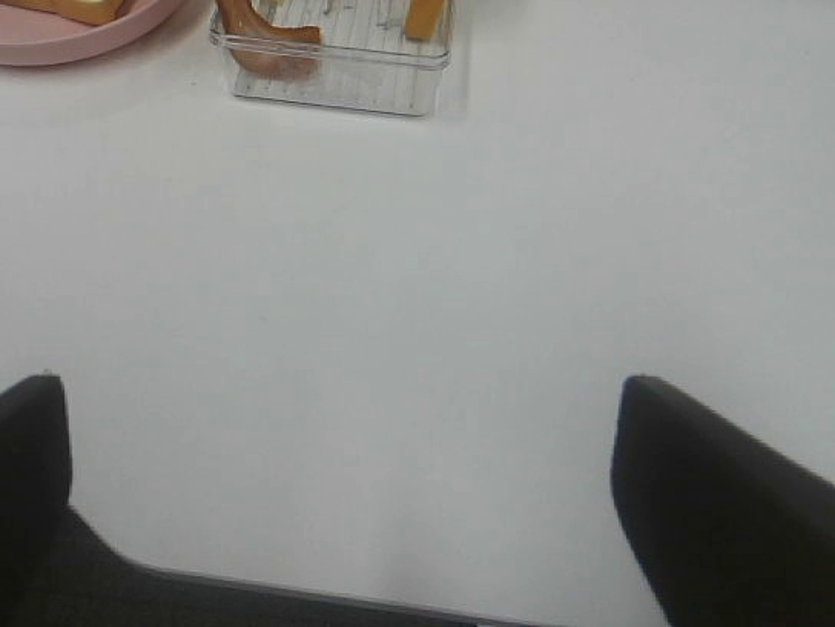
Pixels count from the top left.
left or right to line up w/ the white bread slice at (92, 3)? Left
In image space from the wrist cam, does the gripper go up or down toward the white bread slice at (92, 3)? Up
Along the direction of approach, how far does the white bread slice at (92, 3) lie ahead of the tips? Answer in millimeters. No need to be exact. About 376 millimeters
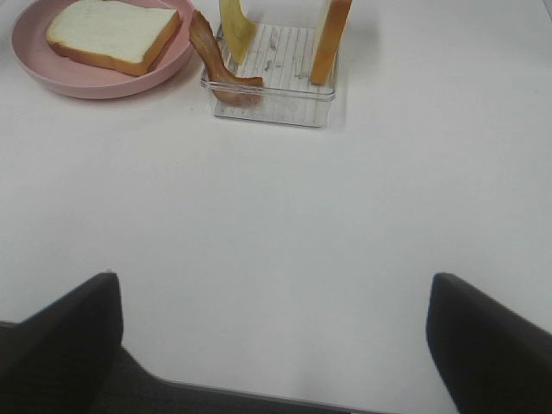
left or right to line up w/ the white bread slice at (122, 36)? Left
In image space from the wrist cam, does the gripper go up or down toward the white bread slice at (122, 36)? Up
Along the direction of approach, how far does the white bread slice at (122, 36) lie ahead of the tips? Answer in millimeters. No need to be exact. About 408 millimeters
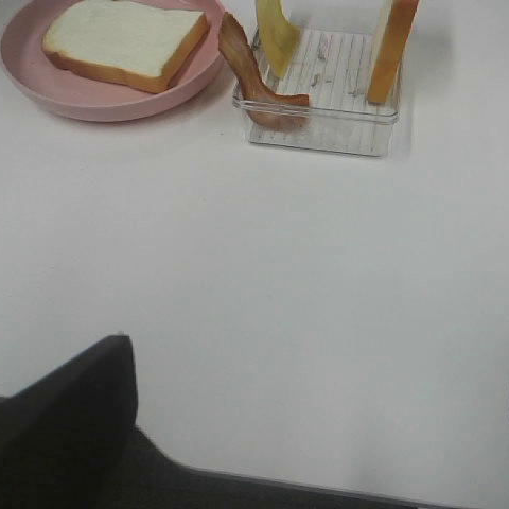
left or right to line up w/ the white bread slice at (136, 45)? Left
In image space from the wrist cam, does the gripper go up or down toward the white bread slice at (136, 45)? Up
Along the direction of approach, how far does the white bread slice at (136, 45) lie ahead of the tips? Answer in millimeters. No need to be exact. About 408 millimeters
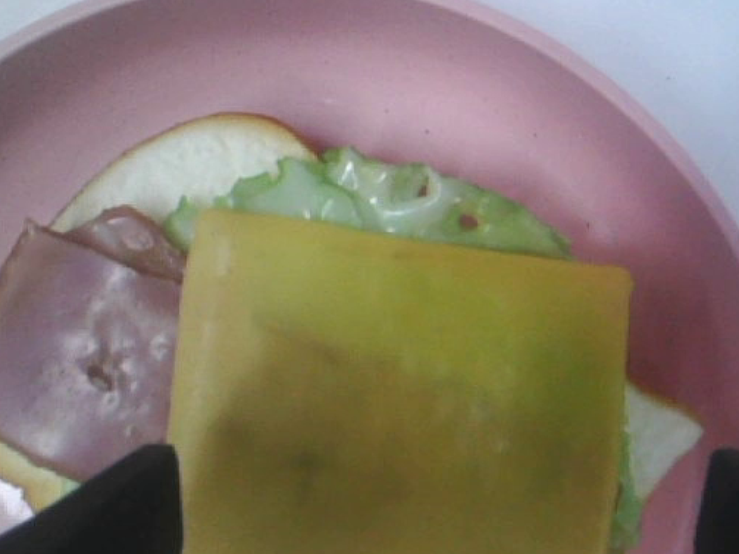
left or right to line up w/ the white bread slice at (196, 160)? Left
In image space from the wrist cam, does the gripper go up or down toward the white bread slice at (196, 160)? Up
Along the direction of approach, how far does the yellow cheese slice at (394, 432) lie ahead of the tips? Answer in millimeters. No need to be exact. About 19 millimeters
